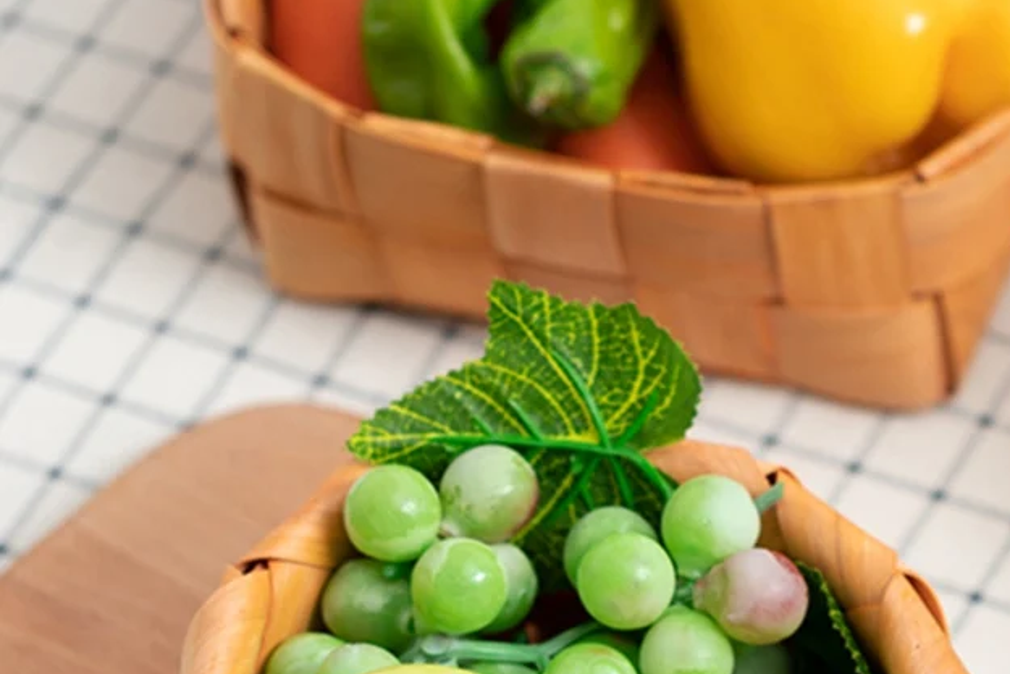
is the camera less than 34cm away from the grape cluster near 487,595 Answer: No.
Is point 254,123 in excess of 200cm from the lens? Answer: No.
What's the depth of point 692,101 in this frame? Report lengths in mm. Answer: 982mm.
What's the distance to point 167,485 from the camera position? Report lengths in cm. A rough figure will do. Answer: 97cm.
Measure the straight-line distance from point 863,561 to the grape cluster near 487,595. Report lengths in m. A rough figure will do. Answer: 0.09m.
